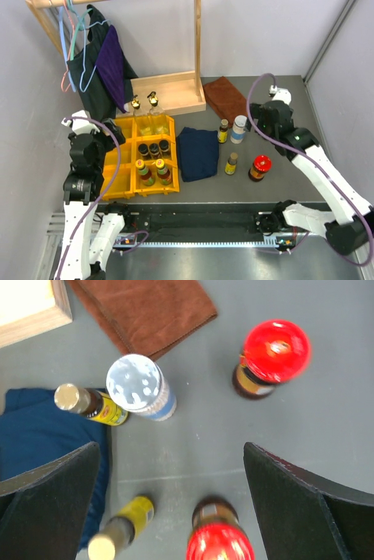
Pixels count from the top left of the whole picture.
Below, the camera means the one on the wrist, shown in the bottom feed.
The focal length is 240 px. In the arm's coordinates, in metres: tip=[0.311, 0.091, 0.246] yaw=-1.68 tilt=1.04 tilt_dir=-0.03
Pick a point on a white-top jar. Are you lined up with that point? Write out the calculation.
White-top jar: pixel (134, 382)
Going straight down, the gripper lands at: (192, 451)
Gap right in the picture ~ -0.050 m
Gap up in the picture ~ 0.068 m
Picture right, in the arm's axes = (cos(yaw), sin(yaw)) = (cos(-1.68), sin(-1.68)) = (-0.109, -0.994)
Picture up, in the arm's axes = (-sin(yaw), cos(yaw)) = (0.994, -0.109)
Move = gap right * picture right + gap up * picture up = -0.050 * (-0.109, -0.994) + 0.068 * (0.994, -0.109) = (0.073, 0.042) m
Target = tip + move = (0.311, 0.091) + (0.073, 0.042) = (0.384, 0.133) m
Distance to move = sqrt(0.073**2 + 0.042**2) = 0.084 m
Lined up (within 0.02 m)? 0.084 >= 0.02, so no
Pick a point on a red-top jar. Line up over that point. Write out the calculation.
Red-top jar: pixel (275, 351)
Going straight down, the gripper lands at: (192, 451)
Gap right in the picture ~ 0.095 m
Gap up in the picture ~ 0.100 m
Picture right, in the arm's axes = (cos(yaw), sin(yaw)) = (cos(-1.68), sin(-1.68)) = (-0.109, -0.994)
Picture up, in the arm's axes = (-sin(yaw), cos(yaw)) = (0.994, -0.109)
Move = gap right * picture right + gap up * picture up = 0.095 * (-0.109, -0.994) + 0.100 * (0.994, -0.109) = (0.089, -0.105) m
Target = tip + move = (0.311, 0.091) + (0.089, -0.105) = (0.400, -0.014) m
Distance to move = sqrt(0.089**2 + (-0.105)**2) = 0.138 m
Lined up to begin with (within 0.02 m)? 0.138 >= 0.02, so no
